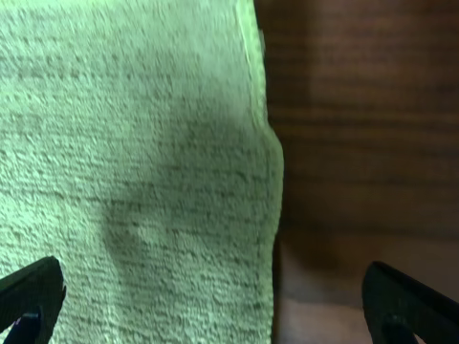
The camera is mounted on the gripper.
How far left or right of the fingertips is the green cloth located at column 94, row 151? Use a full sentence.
With respect to the gripper tips, the lateral displacement of the green cloth is 0.045 m to the left.
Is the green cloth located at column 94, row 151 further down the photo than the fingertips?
No.
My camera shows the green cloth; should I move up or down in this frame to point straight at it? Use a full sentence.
To face the green cloth head-on, the arm should shift in its camera frame up.
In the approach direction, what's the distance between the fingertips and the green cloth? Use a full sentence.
The green cloth lies ahead of the gripper tips, along the gripper axis, by 0.042 m.
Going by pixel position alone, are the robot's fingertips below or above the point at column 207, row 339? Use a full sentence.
In the image, the robot's fingertips are above the point at column 207, row 339.
